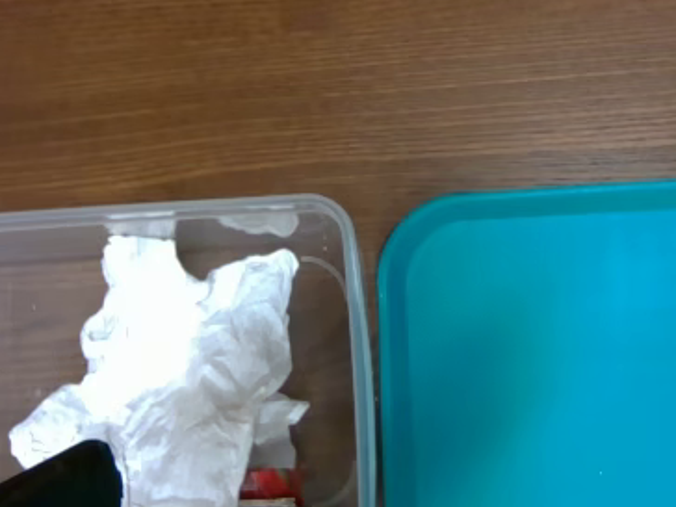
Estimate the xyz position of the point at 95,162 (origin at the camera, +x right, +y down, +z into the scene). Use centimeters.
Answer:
(-15.1, -5.7, 40.1)

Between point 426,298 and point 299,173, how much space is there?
107 mm

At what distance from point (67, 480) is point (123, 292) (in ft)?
0.881

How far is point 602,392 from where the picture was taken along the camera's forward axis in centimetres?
32.3

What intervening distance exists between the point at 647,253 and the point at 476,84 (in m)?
0.140

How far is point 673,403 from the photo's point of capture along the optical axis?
314 mm

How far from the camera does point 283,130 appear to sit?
14.84 inches

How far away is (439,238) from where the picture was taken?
0.348 metres

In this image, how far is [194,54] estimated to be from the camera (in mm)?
394

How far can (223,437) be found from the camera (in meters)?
0.319

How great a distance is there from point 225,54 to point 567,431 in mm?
306

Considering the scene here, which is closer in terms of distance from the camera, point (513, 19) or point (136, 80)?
point (513, 19)

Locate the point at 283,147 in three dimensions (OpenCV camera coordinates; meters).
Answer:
(-0.032, -0.064, 0.376)

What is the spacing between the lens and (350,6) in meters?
0.375

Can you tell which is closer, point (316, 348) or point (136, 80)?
point (316, 348)

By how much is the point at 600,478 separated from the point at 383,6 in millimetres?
305

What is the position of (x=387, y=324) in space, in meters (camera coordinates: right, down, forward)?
(0.029, 0.040, 0.345)

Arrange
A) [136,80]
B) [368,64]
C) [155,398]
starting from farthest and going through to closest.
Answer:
[136,80], [368,64], [155,398]

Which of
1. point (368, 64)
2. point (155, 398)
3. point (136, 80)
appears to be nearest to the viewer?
point (155, 398)

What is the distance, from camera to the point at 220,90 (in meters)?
0.388

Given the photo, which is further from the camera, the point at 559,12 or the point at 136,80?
the point at 136,80

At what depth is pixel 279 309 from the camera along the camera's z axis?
35.3 centimetres

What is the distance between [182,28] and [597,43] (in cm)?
25.6
